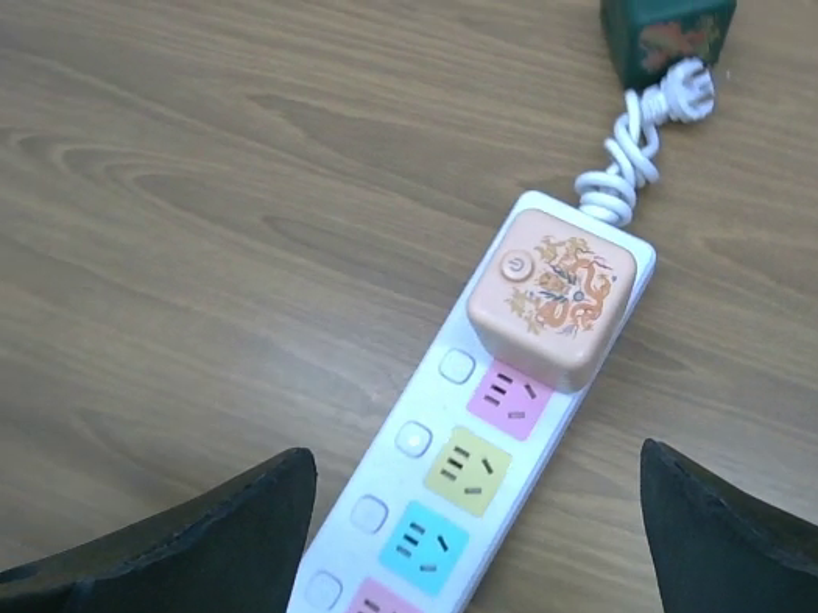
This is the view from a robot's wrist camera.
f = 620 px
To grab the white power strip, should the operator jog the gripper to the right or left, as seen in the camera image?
left
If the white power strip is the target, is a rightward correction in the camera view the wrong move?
yes
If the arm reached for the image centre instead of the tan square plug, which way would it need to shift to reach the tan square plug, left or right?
right
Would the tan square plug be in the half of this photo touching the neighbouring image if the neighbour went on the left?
no
